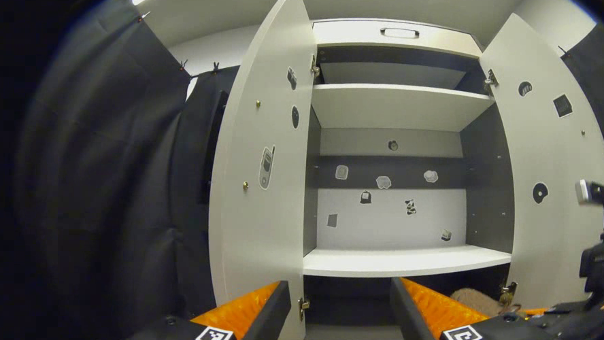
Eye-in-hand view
farther target (the shoe cabinet at (396, 140), the surface at (408, 86)) = the shoe cabinet at (396, 140)
farther from viewpoint the surface at (351, 126) vs the surface at (486, 113) = the surface at (351, 126)
depth of the surface at (152, 188) = 830 mm
the surface at (220, 56) depth = 1273 mm
the surface at (255, 272) depth (from camera) = 215 mm
the shoe cabinet at (396, 140) ↔ the surface at (152, 188) distance = 1051 mm
direct distance the surface at (220, 56)–the surface at (351, 126) = 1194 mm
